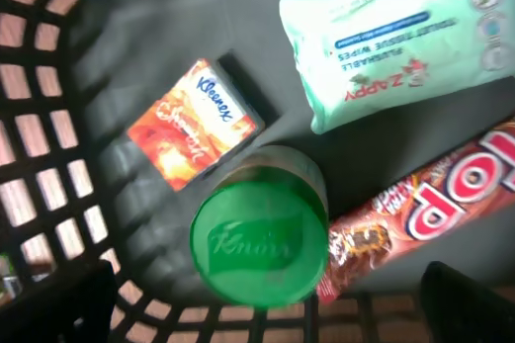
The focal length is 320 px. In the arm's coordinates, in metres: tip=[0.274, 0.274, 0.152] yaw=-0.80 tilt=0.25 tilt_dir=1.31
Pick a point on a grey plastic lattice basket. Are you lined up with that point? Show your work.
Grey plastic lattice basket: pixel (6, 135)
Going straight down, the gripper lands at: (277, 216)
Offset right in the picture ≈ -0.157 m
Offset up in the picture ≈ 0.027 m
Picture right, in the arm's axes = (cos(yaw), sin(yaw)) = (cos(-0.80), sin(-0.80)) = (0.697, -0.717)
Picture up, in the arm's axes = (-sin(yaw), cos(yaw)) = (0.717, 0.697)
Move = offset right * picture right + offset up * picture up = -0.157 * (0.697, -0.717) + 0.027 * (0.717, 0.697) = (-0.090, 0.131) m
New position = tip + move = (0.274, 0.274) + (-0.090, 0.131) = (0.184, 0.405) m
Length of the move = sqrt((-0.090)^2 + 0.131^2) = 0.159 m
Lined up (within 0.02 m)? 0.159 >= 0.02, so no
